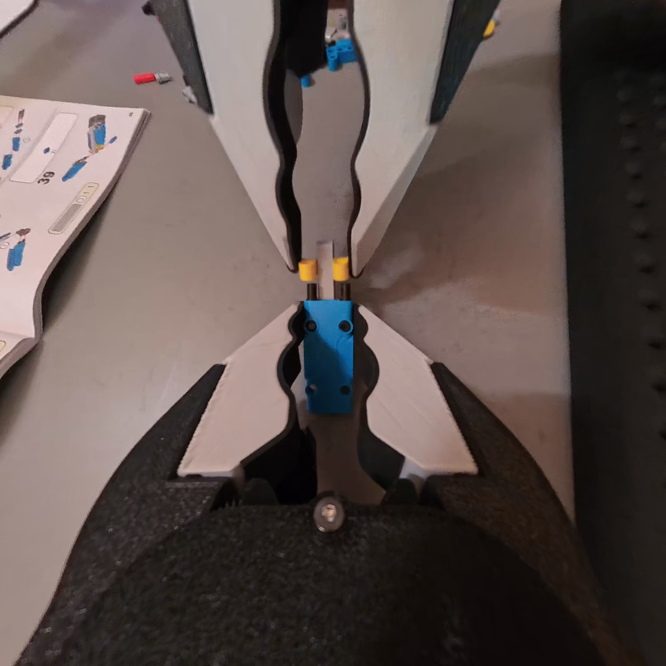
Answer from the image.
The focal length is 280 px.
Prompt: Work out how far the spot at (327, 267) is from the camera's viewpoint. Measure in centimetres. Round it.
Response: 13 centimetres

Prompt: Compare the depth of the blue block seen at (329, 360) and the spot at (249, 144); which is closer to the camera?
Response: The spot at (249, 144)

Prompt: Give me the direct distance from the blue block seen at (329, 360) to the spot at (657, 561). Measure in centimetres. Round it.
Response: 15 centimetres

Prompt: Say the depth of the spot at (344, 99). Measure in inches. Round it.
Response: 9 inches

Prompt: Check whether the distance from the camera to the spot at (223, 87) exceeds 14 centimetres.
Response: No

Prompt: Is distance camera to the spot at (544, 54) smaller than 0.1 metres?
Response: No

